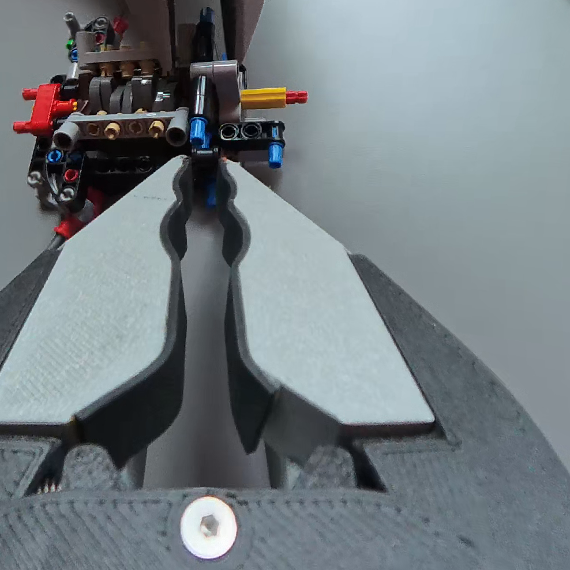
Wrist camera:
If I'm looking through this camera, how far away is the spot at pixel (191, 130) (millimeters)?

About 141 mm from the camera.

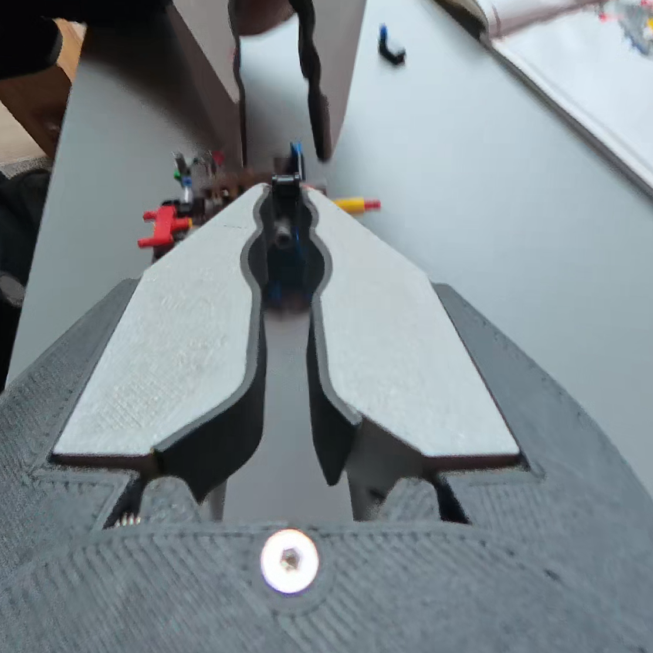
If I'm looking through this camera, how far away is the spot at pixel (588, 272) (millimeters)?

About 210 mm from the camera.

